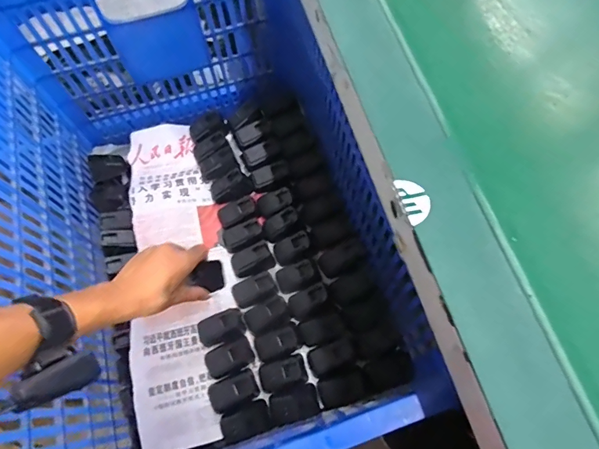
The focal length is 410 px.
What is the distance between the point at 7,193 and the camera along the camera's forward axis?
508mm

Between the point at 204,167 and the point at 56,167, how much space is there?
23.3 centimetres

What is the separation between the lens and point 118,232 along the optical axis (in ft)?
2.36

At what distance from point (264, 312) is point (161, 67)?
47.8 centimetres

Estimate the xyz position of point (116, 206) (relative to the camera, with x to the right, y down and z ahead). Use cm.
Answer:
(-32.5, -3.2, 73.2)

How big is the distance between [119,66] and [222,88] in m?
0.20

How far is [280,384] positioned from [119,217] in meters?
0.40

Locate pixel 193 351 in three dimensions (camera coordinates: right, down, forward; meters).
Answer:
(-0.158, 0.190, 0.612)

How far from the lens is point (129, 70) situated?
72.3 cm

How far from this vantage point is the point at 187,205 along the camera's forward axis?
2.295ft

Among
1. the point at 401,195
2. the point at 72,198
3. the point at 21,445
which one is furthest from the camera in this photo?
the point at 72,198

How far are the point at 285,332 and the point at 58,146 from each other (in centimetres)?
49.7

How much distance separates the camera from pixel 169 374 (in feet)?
1.95

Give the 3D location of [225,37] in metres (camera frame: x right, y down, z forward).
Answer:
(-0.130, -0.329, 0.724)

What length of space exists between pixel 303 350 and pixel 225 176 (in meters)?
0.31

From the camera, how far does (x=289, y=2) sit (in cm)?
68.1

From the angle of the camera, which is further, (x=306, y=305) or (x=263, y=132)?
(x=263, y=132)

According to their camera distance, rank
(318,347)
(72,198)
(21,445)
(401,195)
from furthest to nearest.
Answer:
(72,198), (318,347), (21,445), (401,195)

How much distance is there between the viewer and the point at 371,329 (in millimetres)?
608

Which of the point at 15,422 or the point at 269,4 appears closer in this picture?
the point at 15,422

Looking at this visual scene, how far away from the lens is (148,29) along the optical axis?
0.67 m

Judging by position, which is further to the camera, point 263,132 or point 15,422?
point 263,132

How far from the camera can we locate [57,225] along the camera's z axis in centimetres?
60.5
